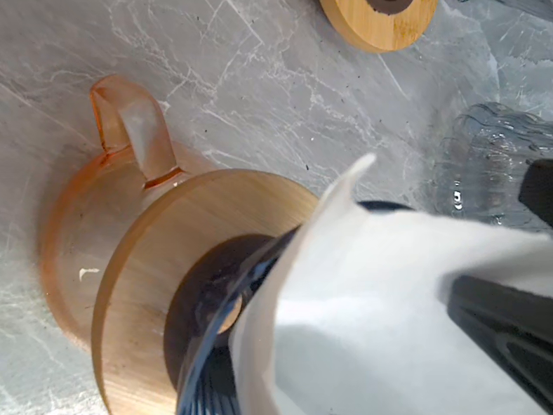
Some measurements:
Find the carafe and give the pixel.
<79, 231>
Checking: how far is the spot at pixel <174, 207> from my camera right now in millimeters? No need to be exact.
The spot at pixel <174, 207> sits 142 millimeters from the camera.
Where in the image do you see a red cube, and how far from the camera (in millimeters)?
I can't spot any red cube.
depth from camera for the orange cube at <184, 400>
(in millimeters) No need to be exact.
I can't answer that: there isn't an orange cube in the photo.
